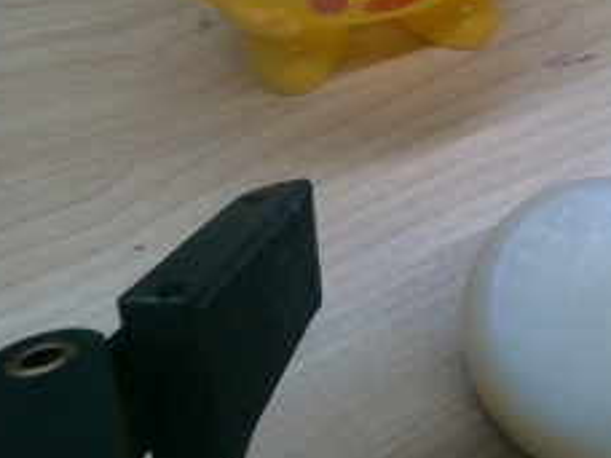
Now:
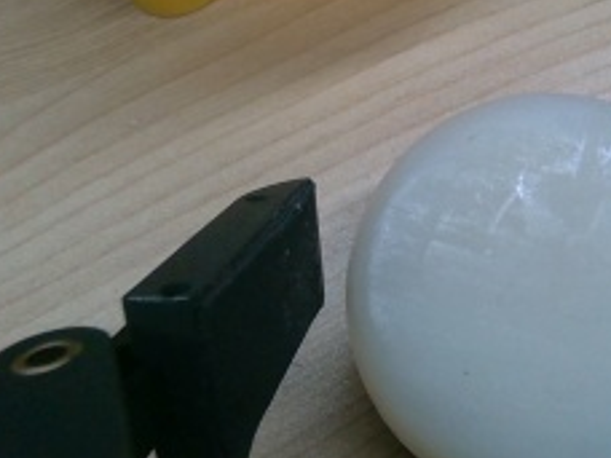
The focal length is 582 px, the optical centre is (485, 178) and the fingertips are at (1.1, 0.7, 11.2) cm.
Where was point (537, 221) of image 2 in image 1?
[605, 266]
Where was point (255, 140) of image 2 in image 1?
[362, 198]
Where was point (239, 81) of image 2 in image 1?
[347, 150]
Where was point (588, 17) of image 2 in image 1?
out of view
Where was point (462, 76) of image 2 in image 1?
[522, 154]
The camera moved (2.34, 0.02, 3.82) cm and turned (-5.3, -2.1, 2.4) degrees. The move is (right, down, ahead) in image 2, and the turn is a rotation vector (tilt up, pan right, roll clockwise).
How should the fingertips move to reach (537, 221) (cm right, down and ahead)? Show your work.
In image 1: (605, 266)
Lens distortion: small
Without the rotation = (605, 266) rotated by (5.3, 2.1, -2.4) degrees = (629, 207)
Shift in x = 629 - 537 = 92 px
Pixels from centre = 629 - 485 = 144 px
Depth = (focal length · move right - pixels from centre · move ahead) / shift = (582 · 2.34 - 144 · 3.82) / 92 = (1361.88 - 550.08) / 92 = 811.8 / 92 = 8.8 cm
Right of the camera = (x - centre x) · depth / focal length = (537 - 485) · 8.8 / 582 = 0.8 cm
Down from the camera = (y - centre y) · depth / focal length = (221 - 178) · 8.8 / 582 = 0.7 cm
From the fingertips = (right, down, depth) - fingertips = (0.8, 0.7, 8.8) - (1.1, 0.7, 11.2) = (-0.3, 0.0, -2.4) cm
Would closing now pinch that exact spot? yes
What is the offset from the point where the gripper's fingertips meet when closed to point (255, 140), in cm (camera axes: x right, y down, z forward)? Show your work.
In image 1: (362, 198)
Lens distortion: small
Without the rotation = (362, 198) rotated by (5.3, 2.1, -2.4) degrees = (384, 149)
Shift in x = 384 - 255 = 129 px
Pixels from centre = 384 - 485 = -101 px
Depth = (focal length · move right - pixels from centre · move ahead) / shift = (582 · 2.34 - (-101) · 3.82) / 129 = (1361.88 - (-385.82)) / 129 = 1747.7 / 129 = 13.5 cm
Right of the camera = (x - centre x) · depth / focal length = (255 - 485) · 13.5 / 582 = -5.3 cm
Down from the camera = (y - centre y) · depth / focal length = (140 - 178) · 13.5 / 582 = -0.9 cm
From the fingertips = (right, down, depth) - fingertips = (-5.3, -0.9, 13.5) - (1.1, 0.7, 11.2) = (-6.4, -1.6, 2.3) cm
Would closing now pinch that exact spot? no
